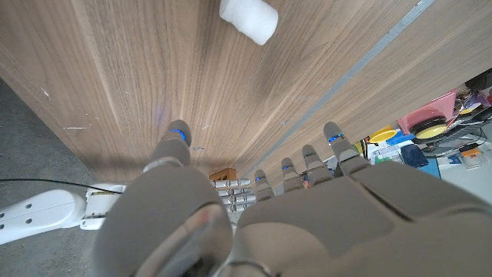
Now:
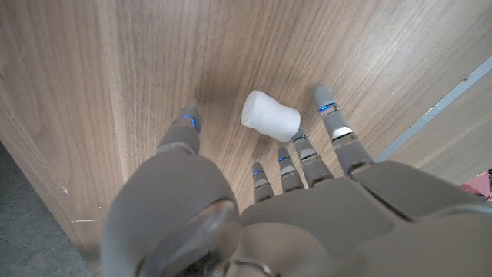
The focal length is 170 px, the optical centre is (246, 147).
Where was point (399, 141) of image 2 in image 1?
[375, 50]
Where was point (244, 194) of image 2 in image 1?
[224, 105]
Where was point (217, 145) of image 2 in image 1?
[192, 44]
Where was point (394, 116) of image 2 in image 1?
[374, 16]
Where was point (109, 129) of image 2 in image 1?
[69, 16]
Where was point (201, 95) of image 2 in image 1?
out of view
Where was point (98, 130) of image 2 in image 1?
[57, 16]
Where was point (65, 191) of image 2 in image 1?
[46, 93]
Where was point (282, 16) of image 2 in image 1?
out of view
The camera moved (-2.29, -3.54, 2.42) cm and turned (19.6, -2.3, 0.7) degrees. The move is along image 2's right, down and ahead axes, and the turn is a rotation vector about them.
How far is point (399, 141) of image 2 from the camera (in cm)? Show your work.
Match in image 1: (375, 50)
Lens distortion: small, but non-square pixels can throw off triangulation
Estimated depth ≈ 24.6 cm
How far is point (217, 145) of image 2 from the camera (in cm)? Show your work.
Match in image 1: (192, 44)
Lens distortion: small, but non-square pixels can throw off triangulation
Estimated depth ≈ 21.2 cm
